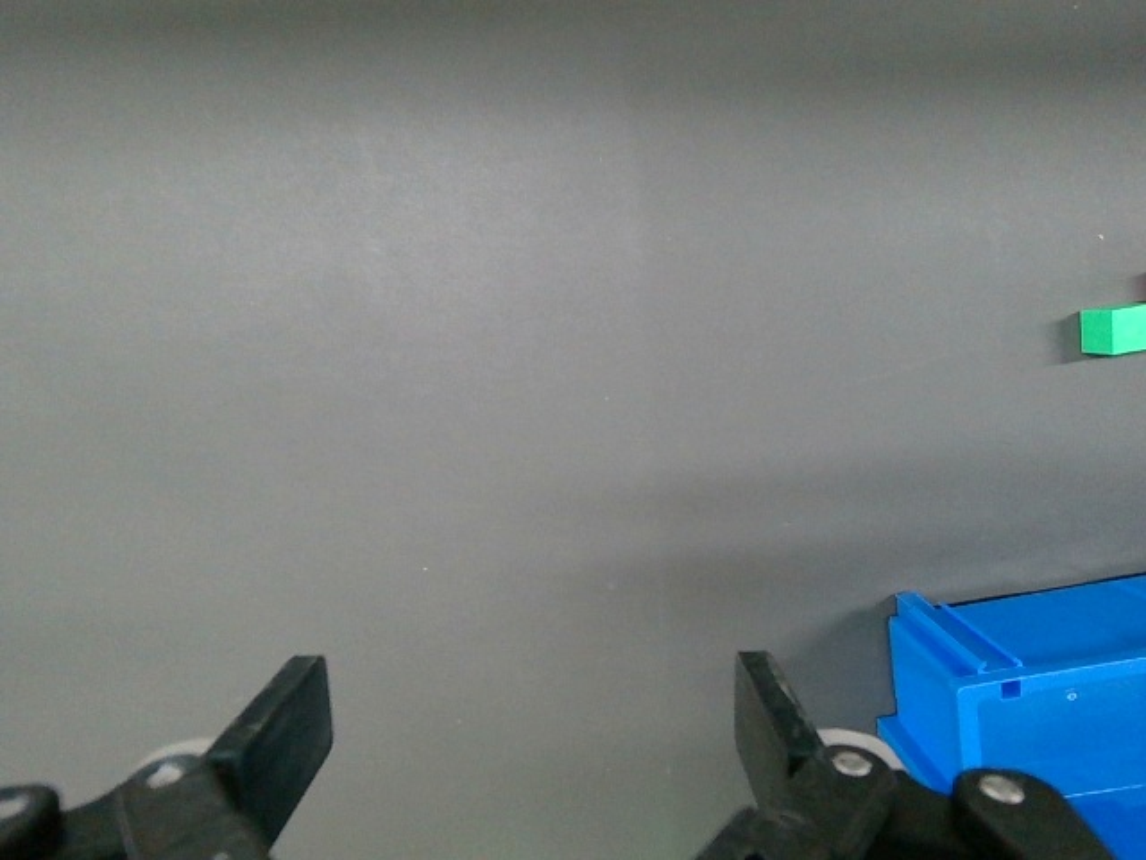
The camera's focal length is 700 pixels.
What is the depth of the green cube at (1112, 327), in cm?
55.4
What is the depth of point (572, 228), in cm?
55.0
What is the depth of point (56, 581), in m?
0.59
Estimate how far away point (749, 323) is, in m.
0.56
